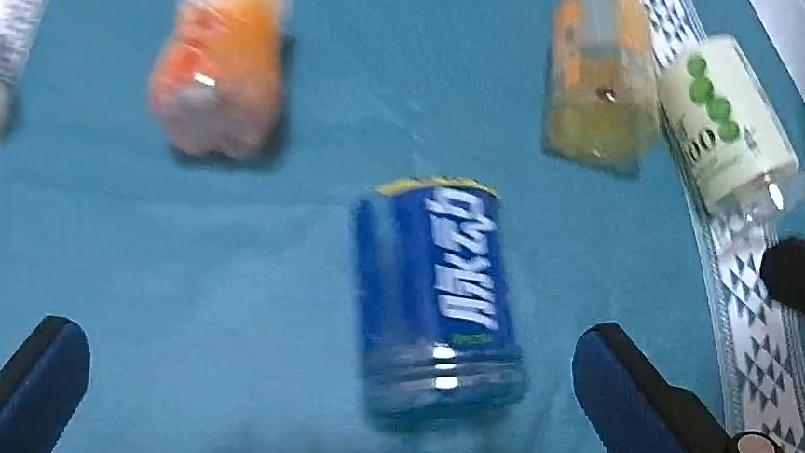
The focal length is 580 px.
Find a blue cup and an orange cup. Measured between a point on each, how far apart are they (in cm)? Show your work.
Blue cup: at (436, 295), depth ≈ 19.1 cm
Orange cup: at (222, 77), depth ≈ 23.8 cm
Offset in the image plane ≈ 11.5 cm
Depth offset = 23.8 − 19.1 = 4.7 cm
Straight-line distance = √(offset in the image plane² + depth offset²) = √(11.5² + 4.7²) = 12.4 cm
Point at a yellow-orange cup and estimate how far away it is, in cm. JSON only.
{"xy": [599, 87], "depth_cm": 24.8}
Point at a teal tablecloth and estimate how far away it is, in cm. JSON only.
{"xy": [245, 259], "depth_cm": 25.7}
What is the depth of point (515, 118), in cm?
30.1
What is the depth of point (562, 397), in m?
0.23
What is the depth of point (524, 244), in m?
0.27
